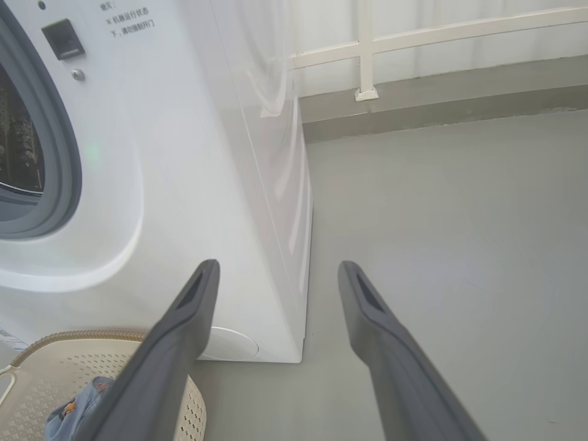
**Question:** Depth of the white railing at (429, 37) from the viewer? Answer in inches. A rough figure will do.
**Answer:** 40 in.

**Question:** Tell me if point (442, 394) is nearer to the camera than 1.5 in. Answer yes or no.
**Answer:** No.

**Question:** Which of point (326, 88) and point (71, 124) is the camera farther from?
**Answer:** Point (326, 88).

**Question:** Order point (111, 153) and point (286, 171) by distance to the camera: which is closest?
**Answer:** Point (111, 153).

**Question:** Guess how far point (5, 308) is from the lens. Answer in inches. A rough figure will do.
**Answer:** 17 in.

